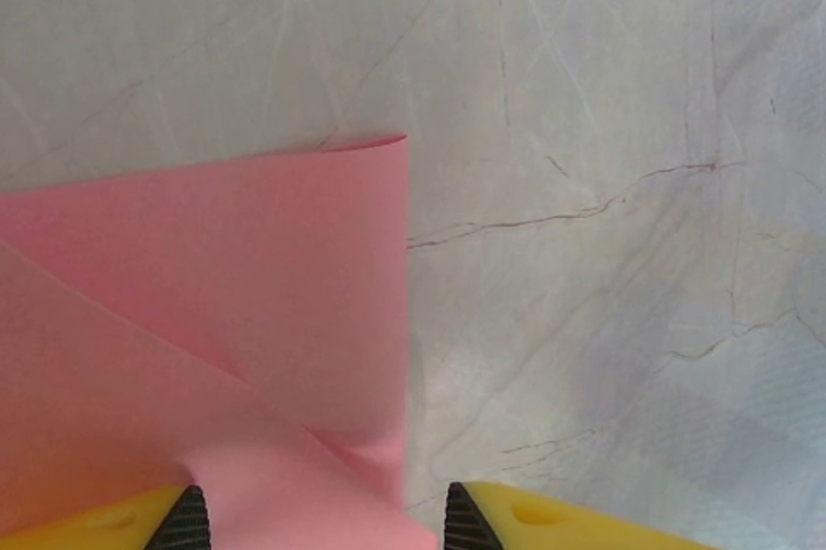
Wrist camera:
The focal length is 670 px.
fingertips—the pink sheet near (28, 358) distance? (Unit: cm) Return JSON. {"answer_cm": 4.5}
